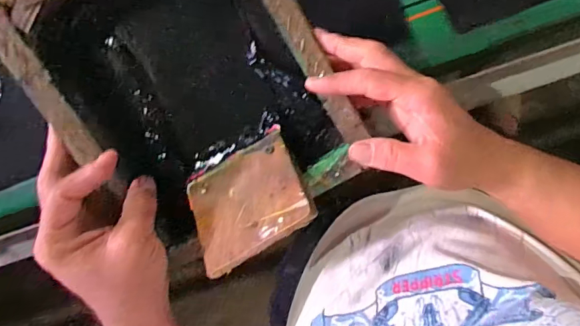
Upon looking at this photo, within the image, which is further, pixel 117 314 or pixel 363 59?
pixel 117 314

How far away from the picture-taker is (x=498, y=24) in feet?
1.613

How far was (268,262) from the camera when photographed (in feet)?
1.590

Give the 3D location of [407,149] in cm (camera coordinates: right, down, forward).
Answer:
(8.9, -1.0, 32.5)

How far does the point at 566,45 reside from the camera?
0.464 metres

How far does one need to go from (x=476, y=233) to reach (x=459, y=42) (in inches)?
9.51

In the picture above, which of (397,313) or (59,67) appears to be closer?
(397,313)

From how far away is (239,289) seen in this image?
46.9 centimetres

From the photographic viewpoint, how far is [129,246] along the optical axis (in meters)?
0.389

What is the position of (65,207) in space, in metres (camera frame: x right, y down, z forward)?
(-0.169, 0.032, 0.383)

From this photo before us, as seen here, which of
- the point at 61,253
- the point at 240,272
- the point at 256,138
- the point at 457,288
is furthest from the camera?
the point at 240,272

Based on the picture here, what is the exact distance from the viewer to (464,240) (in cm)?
37.5

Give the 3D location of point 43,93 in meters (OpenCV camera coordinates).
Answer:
(-0.195, -0.058, 0.394)

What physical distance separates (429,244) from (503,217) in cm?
9.1

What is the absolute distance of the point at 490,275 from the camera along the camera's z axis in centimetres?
34.0

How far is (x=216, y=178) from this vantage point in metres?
0.424

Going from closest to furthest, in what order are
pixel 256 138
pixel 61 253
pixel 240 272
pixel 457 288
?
pixel 457 288, pixel 61 253, pixel 256 138, pixel 240 272

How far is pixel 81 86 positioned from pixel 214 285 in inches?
8.48

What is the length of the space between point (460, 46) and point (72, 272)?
443 millimetres

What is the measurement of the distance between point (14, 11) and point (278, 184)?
0.804 ft

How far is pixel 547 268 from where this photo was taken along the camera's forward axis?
36.8 centimetres

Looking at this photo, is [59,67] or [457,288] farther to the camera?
[59,67]

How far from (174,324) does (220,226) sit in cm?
10.5
